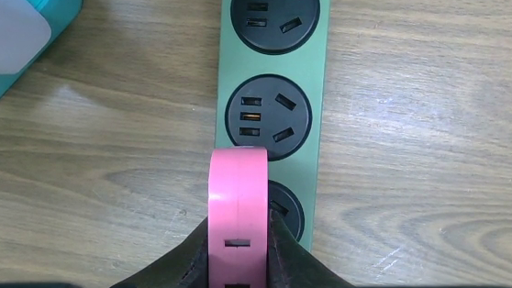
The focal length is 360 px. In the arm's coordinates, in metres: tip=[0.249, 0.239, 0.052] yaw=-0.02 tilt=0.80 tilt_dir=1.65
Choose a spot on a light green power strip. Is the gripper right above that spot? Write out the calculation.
Light green power strip: at (242, 63)
Spot straight below the gripper: (243, 220)
Gap right in the image ≈ 0.000 m
Gap up in the image ≈ 0.065 m
Image right, in the arm's axes = (cos(yaw), sin(yaw)) = (cos(-0.02), sin(-0.02)) = (1.000, -0.020)
Image up, in the arm's axes = (-sin(yaw), cos(yaw)) = (0.020, 1.000)
Move = gap right × image right + gap up × image up = 0.000 × (1.000, -0.020) + 0.065 × (0.020, 1.000) = (0.001, 0.065) m
New position = tip + move = (0.249, 0.239) + (0.001, 0.065) = (0.250, 0.304) m
Length of the move = √(0.001² + 0.065²) = 0.065 m
Lined up (within 0.02 m)? 0.065 ≥ 0.02, so no
